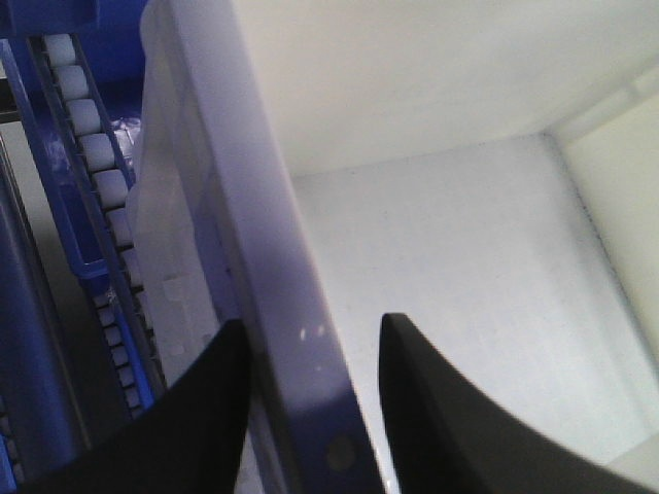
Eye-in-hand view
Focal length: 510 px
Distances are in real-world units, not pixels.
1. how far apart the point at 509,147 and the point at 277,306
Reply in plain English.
Looks like 37.7 cm.
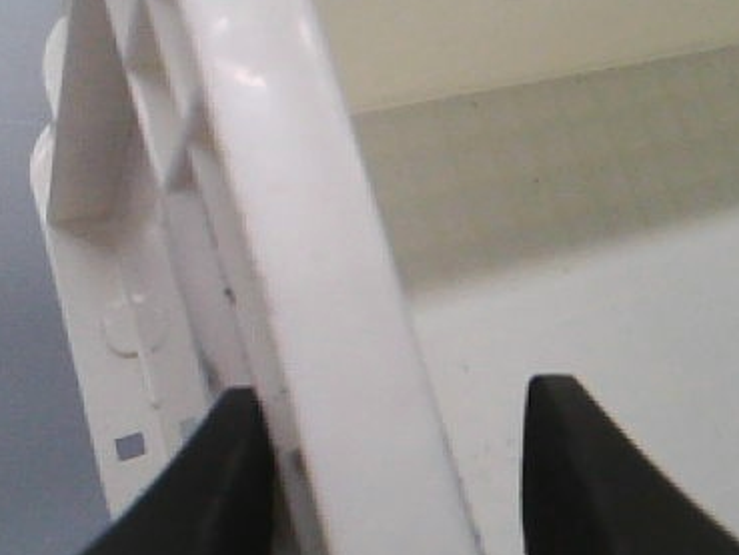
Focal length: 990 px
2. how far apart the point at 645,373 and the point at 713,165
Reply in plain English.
Looks like 9.1 cm.
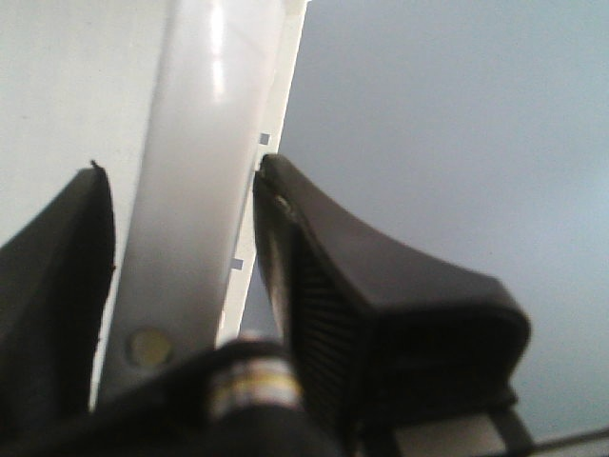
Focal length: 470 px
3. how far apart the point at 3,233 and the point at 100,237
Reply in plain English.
Looks like 20.1 cm.
